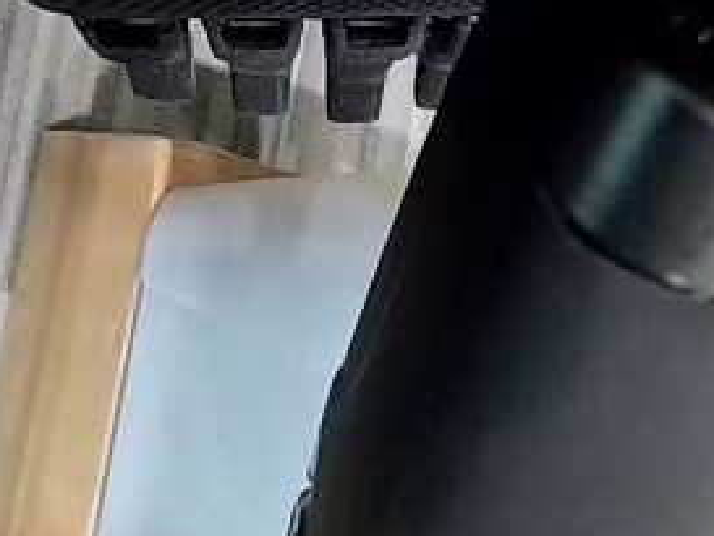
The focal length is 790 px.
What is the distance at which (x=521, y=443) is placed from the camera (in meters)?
0.075

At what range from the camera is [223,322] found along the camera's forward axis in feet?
1.630

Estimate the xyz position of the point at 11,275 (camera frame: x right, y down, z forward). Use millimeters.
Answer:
(-302, 6, 684)

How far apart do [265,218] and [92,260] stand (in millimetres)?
204

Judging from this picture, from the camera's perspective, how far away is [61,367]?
24.70 inches

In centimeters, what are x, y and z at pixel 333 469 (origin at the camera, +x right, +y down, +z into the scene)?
(-0.3, 2.2, 9.2)

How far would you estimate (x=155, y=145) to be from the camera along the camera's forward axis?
0.570m

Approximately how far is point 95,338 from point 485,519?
1.841ft

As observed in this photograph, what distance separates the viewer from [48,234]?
25.86 inches

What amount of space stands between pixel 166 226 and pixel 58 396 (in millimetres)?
179

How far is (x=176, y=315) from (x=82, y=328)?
119 millimetres

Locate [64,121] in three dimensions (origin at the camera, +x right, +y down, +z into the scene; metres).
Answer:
(-0.263, -0.131, 0.687)

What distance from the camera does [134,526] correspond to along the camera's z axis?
551 millimetres

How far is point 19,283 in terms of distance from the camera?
680 millimetres

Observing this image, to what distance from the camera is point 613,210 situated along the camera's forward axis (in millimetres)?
63

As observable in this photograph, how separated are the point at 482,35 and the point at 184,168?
509 mm

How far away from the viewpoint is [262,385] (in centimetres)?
46.3
